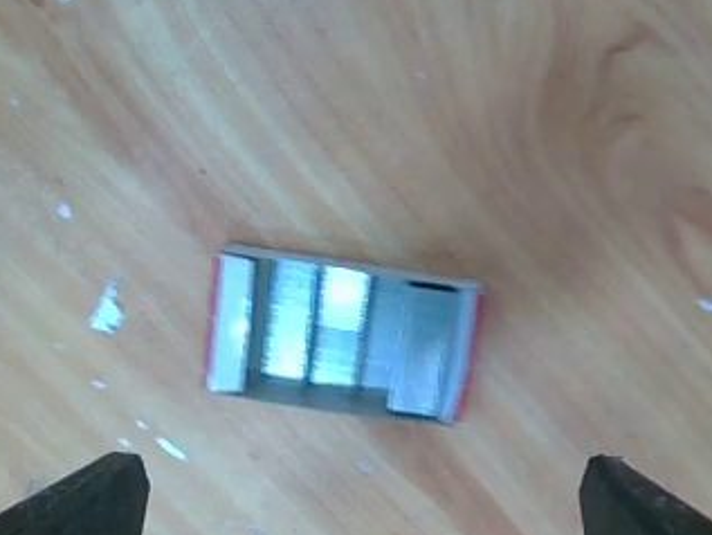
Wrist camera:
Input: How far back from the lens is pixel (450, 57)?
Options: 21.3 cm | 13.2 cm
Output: 21.3 cm
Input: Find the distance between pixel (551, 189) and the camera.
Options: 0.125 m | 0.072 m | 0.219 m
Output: 0.219 m
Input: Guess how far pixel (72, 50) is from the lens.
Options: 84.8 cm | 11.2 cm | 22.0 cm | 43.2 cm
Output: 22.0 cm
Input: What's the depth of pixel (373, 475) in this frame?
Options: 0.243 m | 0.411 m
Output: 0.243 m
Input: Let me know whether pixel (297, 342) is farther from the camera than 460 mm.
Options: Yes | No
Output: No
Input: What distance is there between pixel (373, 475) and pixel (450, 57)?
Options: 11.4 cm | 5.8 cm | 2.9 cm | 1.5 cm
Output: 11.4 cm
